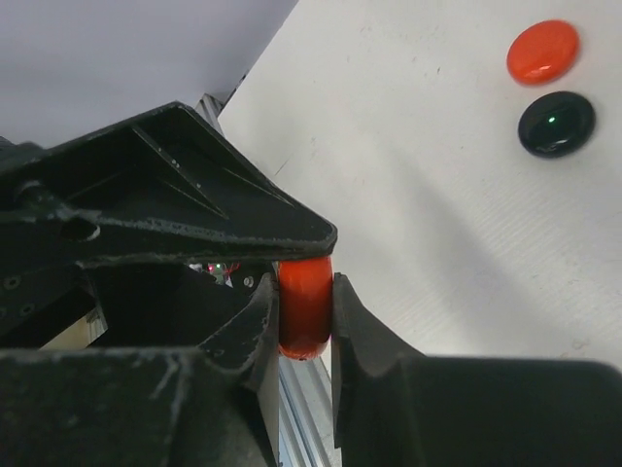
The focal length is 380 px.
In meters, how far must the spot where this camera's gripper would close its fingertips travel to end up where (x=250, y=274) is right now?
0.357

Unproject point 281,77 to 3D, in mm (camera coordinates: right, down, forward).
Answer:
(-45, -228, 542)

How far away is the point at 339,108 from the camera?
0.449m

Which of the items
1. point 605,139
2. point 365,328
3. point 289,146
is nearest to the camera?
point 365,328

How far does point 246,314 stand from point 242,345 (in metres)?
0.022

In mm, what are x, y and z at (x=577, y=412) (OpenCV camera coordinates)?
(22, 15, 31)

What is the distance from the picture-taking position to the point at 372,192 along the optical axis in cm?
39.2

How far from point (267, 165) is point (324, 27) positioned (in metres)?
0.197

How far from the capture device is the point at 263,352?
76 millimetres

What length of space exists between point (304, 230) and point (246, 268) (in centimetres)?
38.3

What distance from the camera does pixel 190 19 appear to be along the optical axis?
0.593 meters

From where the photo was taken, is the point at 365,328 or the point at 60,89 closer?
the point at 365,328

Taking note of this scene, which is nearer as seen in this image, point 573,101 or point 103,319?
point 103,319

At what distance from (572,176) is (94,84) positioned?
669 mm

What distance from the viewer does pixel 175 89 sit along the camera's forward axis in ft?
2.194

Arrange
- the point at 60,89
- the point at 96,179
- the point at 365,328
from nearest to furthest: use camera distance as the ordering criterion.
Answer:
the point at 365,328 → the point at 96,179 → the point at 60,89

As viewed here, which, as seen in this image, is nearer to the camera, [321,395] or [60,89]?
[321,395]

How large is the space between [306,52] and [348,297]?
0.483 metres

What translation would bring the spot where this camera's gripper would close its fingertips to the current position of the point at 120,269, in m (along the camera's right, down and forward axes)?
(-0.084, -0.003, 0.017)

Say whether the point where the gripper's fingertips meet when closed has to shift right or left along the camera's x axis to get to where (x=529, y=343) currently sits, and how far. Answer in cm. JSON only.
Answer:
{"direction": "right", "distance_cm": 15.8}

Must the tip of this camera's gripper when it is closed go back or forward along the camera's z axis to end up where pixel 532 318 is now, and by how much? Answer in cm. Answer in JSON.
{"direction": "forward", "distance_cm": 12.4}

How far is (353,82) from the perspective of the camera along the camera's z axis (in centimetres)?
44.2

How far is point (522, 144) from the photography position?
0.959 feet

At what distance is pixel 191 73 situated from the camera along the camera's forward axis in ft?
2.158

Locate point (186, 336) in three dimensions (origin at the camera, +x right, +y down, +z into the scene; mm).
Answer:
(-58, 46, 172)

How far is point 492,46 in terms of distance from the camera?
334 millimetres
